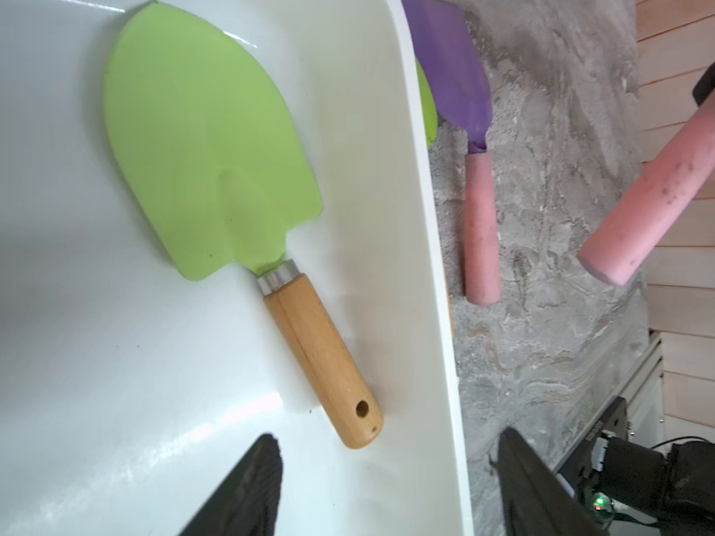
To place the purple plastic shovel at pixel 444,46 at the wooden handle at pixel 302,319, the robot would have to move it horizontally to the left in the image.
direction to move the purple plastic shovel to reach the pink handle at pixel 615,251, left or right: right
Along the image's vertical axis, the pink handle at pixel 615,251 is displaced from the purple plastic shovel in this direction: down.
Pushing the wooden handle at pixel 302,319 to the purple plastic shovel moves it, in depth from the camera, farther
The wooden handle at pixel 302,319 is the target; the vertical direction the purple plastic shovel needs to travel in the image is down.
